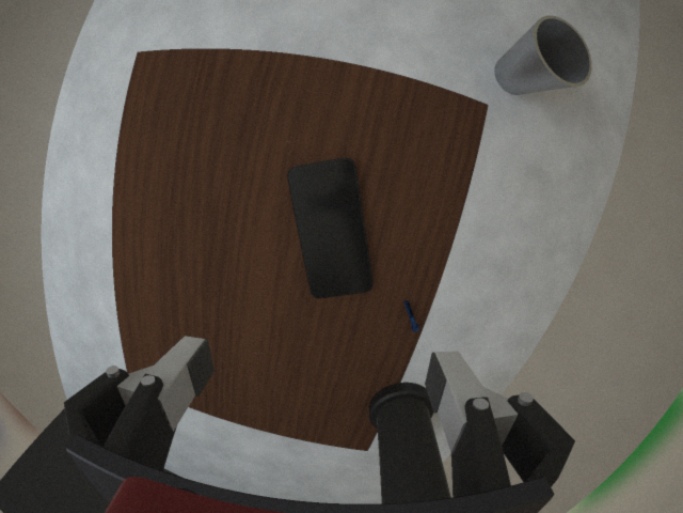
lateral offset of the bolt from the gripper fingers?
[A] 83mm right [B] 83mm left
A
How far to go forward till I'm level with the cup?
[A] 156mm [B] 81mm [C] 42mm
A
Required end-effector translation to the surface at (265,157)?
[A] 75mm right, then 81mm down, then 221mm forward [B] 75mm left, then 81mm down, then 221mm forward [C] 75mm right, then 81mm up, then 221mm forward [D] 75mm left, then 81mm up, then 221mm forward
D
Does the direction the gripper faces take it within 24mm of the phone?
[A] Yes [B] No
A
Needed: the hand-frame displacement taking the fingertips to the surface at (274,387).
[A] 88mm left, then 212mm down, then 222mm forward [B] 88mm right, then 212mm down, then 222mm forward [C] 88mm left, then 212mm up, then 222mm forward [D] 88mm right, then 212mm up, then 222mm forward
A
